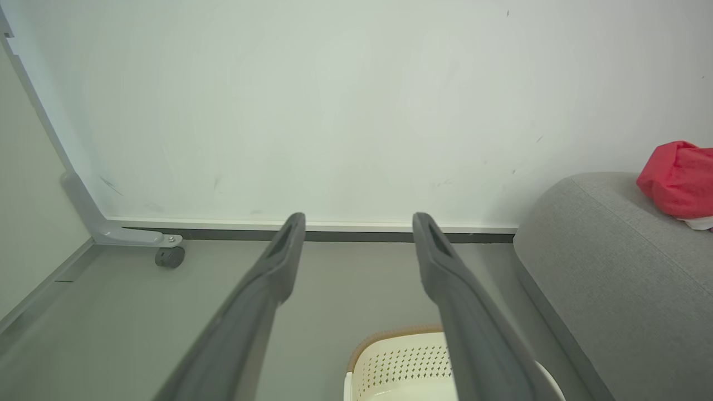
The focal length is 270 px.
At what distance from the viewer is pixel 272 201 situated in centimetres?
70.8

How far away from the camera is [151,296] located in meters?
0.608

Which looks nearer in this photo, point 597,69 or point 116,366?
point 116,366

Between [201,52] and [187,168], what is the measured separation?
0.877 feet

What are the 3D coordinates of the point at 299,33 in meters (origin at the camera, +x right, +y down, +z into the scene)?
(-0.112, -0.343, 0.498)

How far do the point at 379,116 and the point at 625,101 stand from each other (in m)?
0.603

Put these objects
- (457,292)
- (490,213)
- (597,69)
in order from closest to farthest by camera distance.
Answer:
(457,292), (597,69), (490,213)

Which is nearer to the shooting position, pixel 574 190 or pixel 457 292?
pixel 457 292

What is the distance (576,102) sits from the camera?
60.9 centimetres

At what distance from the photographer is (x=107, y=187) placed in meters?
0.646

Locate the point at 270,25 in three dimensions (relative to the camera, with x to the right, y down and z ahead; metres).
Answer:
(-0.165, -0.352, 0.487)

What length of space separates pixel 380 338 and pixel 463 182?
0.471 meters

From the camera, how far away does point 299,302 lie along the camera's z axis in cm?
63.3

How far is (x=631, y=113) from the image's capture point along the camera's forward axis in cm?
63.0

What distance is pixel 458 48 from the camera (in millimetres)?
530

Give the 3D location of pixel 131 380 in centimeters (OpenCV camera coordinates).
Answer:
(-42.2, 31.2, 46.8)

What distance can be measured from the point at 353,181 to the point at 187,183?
0.417m

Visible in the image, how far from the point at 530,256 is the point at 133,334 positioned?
89.0 cm

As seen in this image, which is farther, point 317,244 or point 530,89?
point 317,244

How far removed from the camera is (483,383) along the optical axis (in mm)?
58

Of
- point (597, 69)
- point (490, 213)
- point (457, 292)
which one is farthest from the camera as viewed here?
point (490, 213)

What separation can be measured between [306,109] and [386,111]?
0.578 ft

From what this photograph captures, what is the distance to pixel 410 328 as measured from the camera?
0.445 metres
